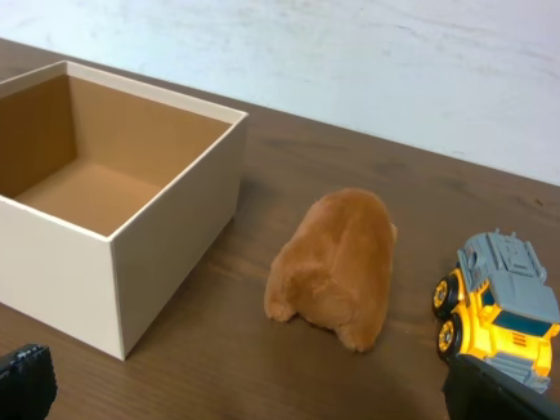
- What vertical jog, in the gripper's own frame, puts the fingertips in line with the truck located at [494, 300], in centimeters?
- 7.4 centimeters down
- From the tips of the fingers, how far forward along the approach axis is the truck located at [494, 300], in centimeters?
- approximately 14.3 centimeters
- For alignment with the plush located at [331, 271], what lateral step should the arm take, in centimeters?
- 5.2 centimeters to the right
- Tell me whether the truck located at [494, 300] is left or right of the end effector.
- right
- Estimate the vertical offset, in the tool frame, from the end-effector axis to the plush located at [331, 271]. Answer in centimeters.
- 5.9 centimeters down
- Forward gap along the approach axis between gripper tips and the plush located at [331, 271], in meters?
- approximately 0.153 meters
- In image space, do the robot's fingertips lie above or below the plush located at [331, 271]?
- below
